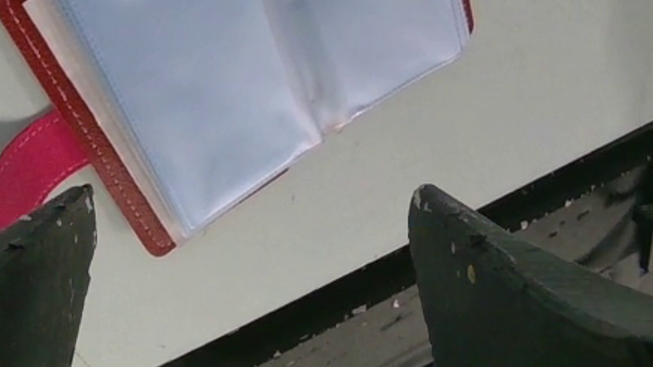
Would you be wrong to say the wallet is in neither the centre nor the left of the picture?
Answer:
yes
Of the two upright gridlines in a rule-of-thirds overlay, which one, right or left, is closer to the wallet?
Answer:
left
